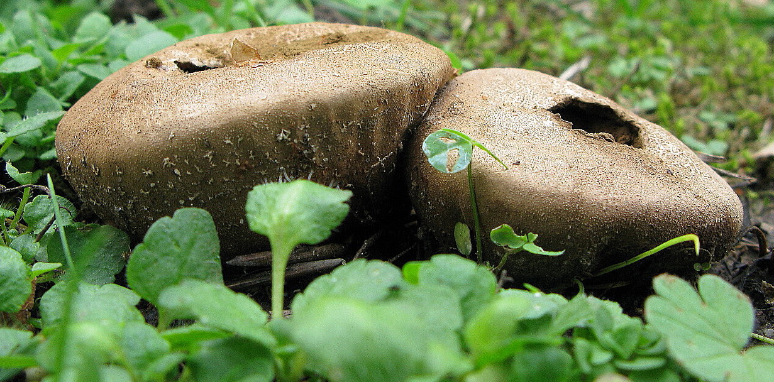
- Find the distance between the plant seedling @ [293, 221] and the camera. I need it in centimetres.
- 15 centimetres
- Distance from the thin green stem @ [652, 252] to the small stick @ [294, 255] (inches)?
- 3 inches
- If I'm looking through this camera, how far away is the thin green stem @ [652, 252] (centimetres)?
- 17 centimetres
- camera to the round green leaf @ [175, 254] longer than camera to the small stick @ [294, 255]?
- No
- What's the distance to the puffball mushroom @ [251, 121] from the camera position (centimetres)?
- 17 centimetres
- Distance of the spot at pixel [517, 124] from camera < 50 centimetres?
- Yes
